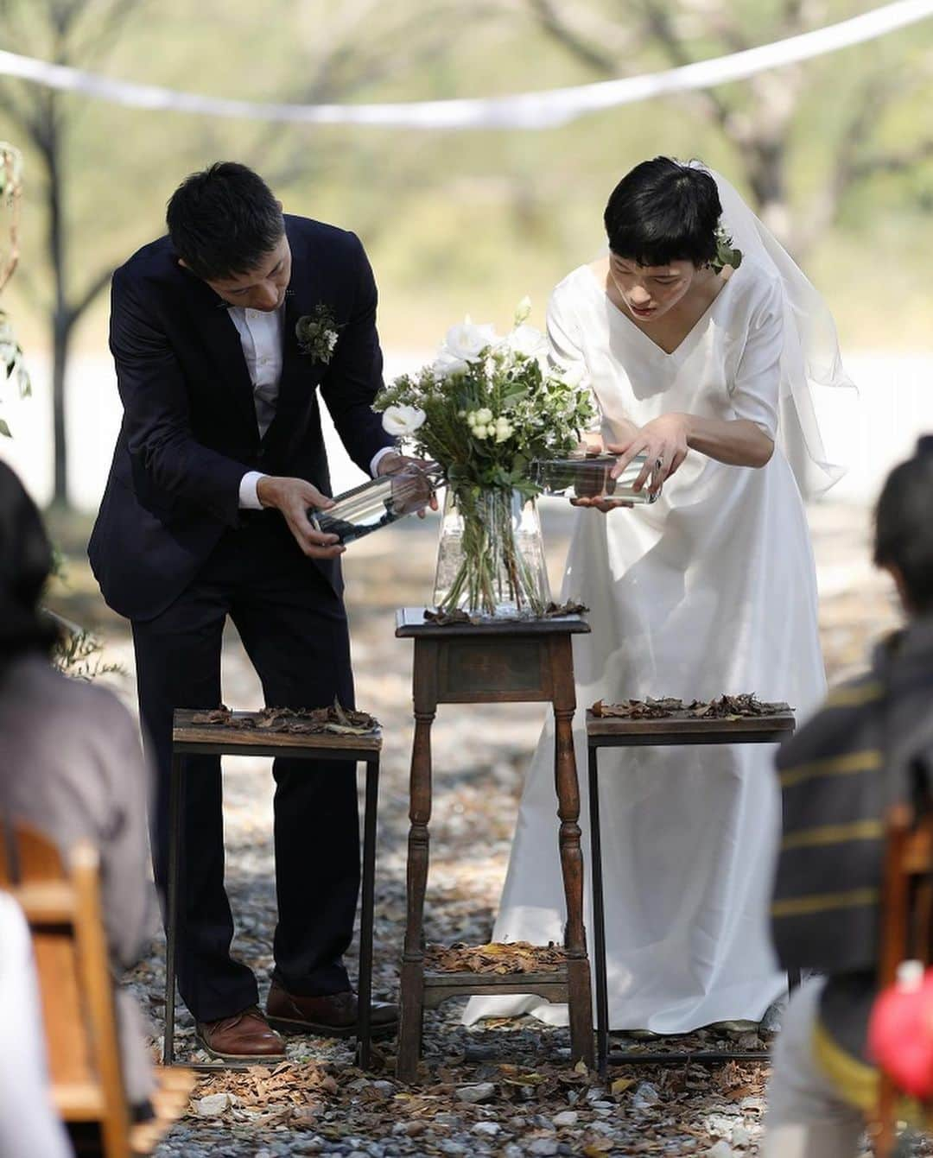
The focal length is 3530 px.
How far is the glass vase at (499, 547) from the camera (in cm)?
799.2
